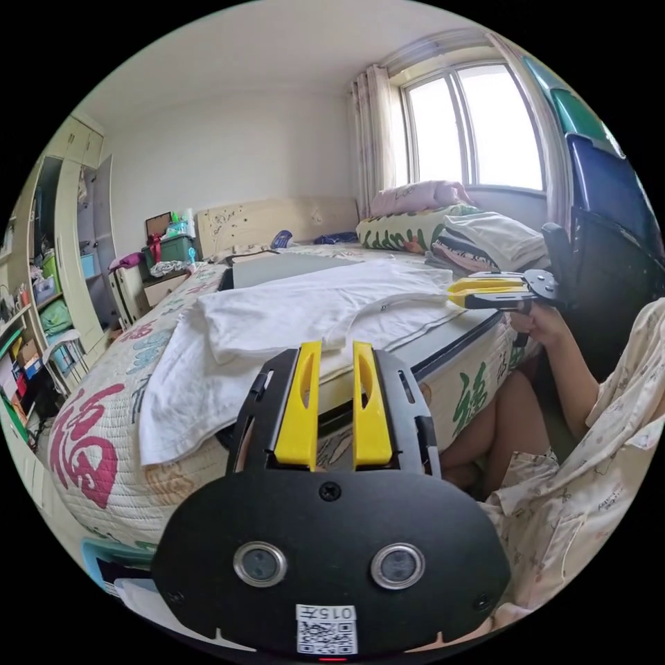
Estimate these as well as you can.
| the surface at <294, 327> z-depth | 33.8 cm |
| more distant of the surface at <328, 325> / the surface at <446, 357> | the surface at <328, 325> |
| farther one between the surface at <427, 282> and the surface at <446, 408> | the surface at <427, 282> |
| straight-line distance the surface at <433, 185> to the surface at <427, 282> | 146.1 cm |
| the surface at <433, 185> distance from viewpoint | 123.9 cm |
| line length the surface at <213, 295> to the surface at <328, 325> | 39.2 cm |
| depth of the surface at <213, 295> | 49.4 cm |
